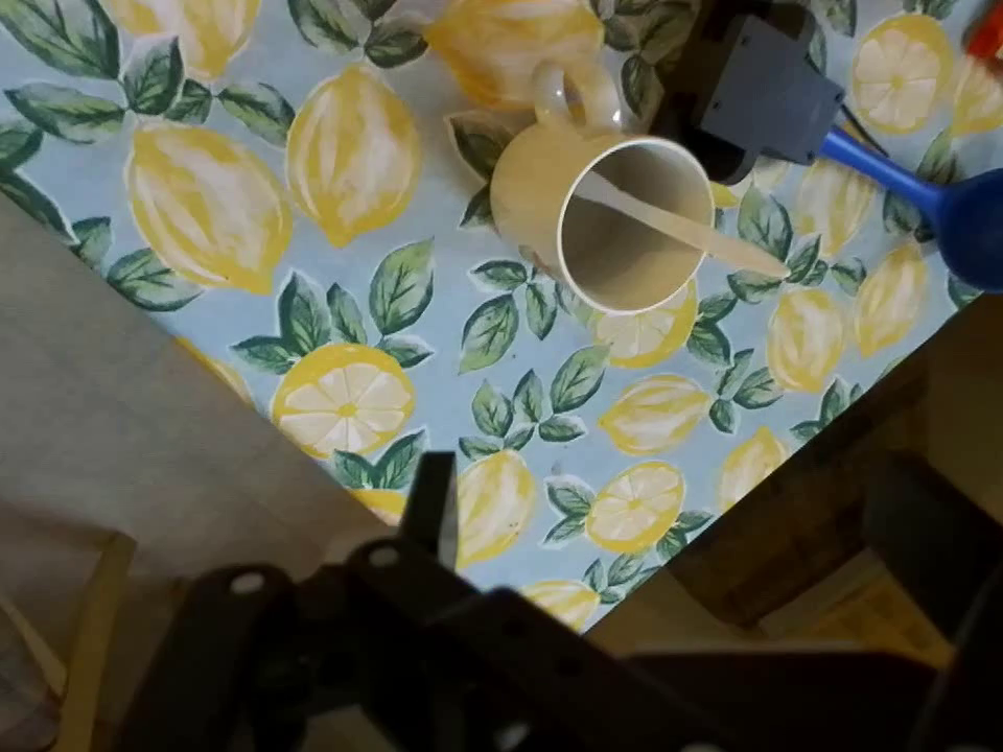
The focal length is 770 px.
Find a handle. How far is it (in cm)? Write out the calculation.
Position in the image: (595, 87)
Opposite edges: (577, 60), (577, 130)
Span in pixels = 130 - 60 = 70 px
Actual span ≈ 3.1 cm
Depth = focal length * actual span / span in pixels = 770 * 3.1 / 70 = 34.1 cm
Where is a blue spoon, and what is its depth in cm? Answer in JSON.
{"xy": [999, 215], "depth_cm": 51.8}
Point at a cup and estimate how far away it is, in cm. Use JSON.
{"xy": [623, 264], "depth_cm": 39.9}
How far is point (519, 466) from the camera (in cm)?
50.3
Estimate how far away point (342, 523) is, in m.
1.41
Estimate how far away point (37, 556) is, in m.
1.22
